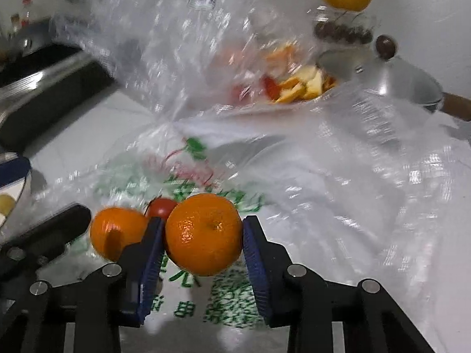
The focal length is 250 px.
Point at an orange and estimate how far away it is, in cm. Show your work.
Pixel: (203, 227)
Edges: (203, 193), (203, 276)
Size in the image = 276 − 193 = 83 px
Physical size ≈ 3.9 cm
Depth = focal length × physical size / size in the image = 250 × 3.9 / 83 = 11.7 cm
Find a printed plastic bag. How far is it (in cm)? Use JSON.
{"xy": [173, 30], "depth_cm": 27.6}
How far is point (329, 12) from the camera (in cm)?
34.8
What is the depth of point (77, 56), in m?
0.364
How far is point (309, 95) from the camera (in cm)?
30.1
